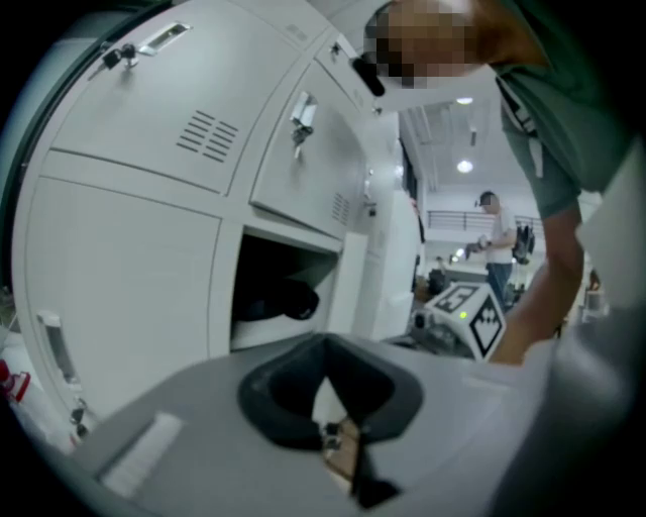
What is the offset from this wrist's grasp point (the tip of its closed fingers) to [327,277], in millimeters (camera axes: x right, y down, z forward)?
(1, -1, 312)

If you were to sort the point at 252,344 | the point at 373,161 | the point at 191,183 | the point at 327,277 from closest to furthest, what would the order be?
the point at 191,183, the point at 252,344, the point at 327,277, the point at 373,161

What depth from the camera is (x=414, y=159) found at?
4004mm

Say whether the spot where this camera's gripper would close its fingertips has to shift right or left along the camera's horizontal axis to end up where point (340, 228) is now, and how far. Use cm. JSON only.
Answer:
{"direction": "right", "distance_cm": 3.1}

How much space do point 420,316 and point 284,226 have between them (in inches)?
9.49

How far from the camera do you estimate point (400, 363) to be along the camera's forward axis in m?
0.061

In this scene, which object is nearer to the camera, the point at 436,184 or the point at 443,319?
the point at 443,319

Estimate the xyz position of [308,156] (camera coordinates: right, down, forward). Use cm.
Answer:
(-2.9, -18.8, 24.8)

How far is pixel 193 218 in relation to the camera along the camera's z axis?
14.4 centimetres

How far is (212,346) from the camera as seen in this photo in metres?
0.167

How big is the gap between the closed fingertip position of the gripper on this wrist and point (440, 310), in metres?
0.141

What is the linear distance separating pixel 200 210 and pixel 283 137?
0.168 meters

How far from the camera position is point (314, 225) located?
28.3cm

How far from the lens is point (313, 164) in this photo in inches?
10.26

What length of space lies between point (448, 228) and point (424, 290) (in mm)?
3103

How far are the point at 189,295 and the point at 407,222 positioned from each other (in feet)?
2.761

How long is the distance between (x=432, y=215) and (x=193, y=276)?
23.958 ft

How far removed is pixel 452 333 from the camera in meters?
0.125

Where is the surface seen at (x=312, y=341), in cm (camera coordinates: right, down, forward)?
(-0.8, 5.9, 9.9)

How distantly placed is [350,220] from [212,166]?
0.314 meters

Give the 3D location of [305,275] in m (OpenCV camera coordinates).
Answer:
(-0.060, 0.053, 0.476)

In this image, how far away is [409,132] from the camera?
310.7 cm

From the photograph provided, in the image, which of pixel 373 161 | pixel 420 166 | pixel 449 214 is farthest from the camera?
pixel 449 214

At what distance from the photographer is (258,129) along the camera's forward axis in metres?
0.181

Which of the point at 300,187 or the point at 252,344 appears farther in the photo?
the point at 252,344

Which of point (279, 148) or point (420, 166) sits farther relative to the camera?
point (420, 166)

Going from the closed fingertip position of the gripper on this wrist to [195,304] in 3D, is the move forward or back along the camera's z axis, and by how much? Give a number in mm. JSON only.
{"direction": "forward", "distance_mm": 42}
